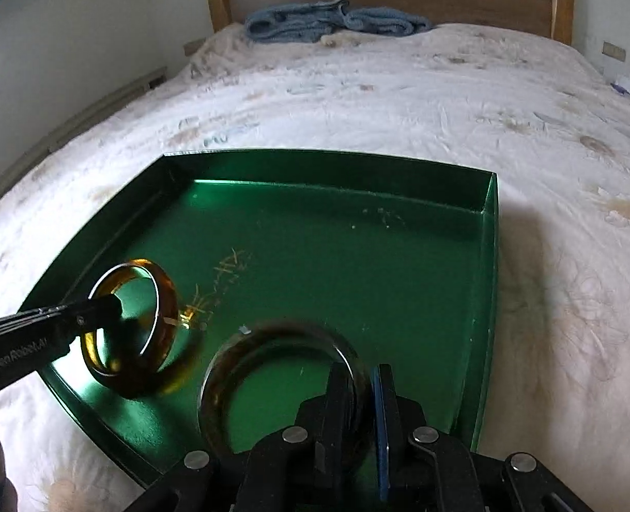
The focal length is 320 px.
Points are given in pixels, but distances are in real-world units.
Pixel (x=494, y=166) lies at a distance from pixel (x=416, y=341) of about 186 millimetres.
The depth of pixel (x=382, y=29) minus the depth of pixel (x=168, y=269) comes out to 800 millimetres.
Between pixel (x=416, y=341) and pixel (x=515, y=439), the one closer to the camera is pixel (x=515, y=439).
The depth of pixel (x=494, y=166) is 234 millimetres.
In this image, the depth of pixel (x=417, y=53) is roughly 803 millimetres.
